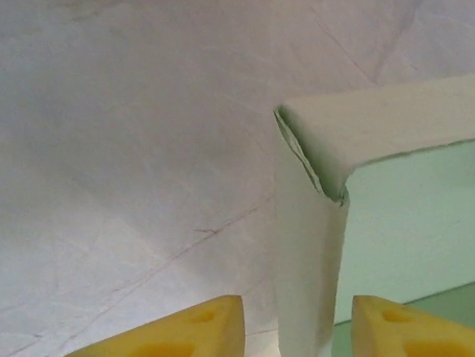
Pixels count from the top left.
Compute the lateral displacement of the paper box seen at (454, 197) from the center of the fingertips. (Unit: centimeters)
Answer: Best guess: 5.7 centimeters to the right.
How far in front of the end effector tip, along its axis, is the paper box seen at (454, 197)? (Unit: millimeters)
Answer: About 59 millimeters, forward only.
